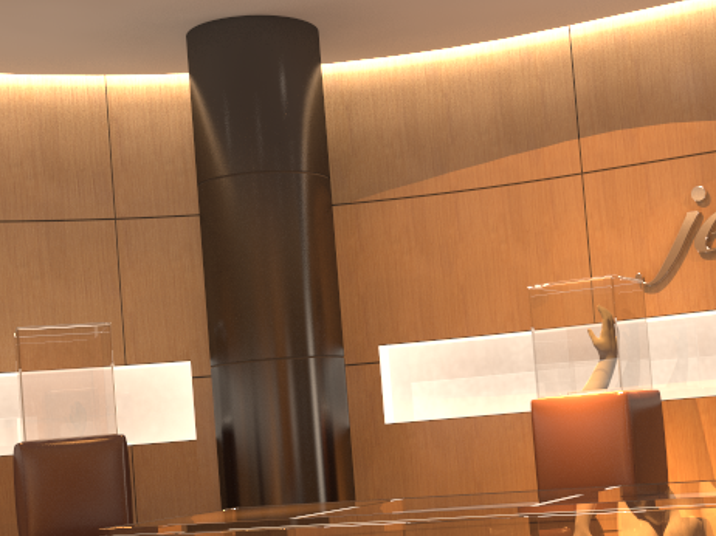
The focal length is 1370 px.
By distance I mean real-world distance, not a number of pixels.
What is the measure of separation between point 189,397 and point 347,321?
89 cm

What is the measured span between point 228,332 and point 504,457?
160 cm

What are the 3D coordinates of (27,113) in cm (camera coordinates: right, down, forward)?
(-164, -76, 709)

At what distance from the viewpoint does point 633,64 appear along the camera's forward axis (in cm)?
665

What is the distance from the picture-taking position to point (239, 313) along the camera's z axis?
6.15 m

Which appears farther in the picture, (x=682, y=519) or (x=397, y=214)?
(x=397, y=214)

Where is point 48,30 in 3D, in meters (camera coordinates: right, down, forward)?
(-1.36, -1.05, 6.32)

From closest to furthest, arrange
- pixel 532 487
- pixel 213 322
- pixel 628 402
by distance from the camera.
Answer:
pixel 628 402 → pixel 213 322 → pixel 532 487

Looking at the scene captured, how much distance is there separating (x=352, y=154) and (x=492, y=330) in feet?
3.86

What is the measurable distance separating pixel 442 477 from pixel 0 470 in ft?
7.09

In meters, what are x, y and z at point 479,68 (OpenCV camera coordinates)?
(0.62, -1.01, 7.05)

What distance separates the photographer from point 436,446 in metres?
6.95

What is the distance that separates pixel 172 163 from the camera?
7216 mm

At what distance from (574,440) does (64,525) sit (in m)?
2.24

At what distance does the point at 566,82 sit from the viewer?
6.83 metres

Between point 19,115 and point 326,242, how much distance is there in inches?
72.0

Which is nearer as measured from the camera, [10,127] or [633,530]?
[633,530]

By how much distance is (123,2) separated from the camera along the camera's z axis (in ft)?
19.7

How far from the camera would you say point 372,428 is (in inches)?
277

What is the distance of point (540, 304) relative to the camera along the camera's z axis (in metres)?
5.99

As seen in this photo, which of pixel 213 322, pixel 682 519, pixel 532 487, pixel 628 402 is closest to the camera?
pixel 682 519

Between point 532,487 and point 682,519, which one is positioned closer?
point 682,519

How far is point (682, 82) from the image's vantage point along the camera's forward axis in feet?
21.4
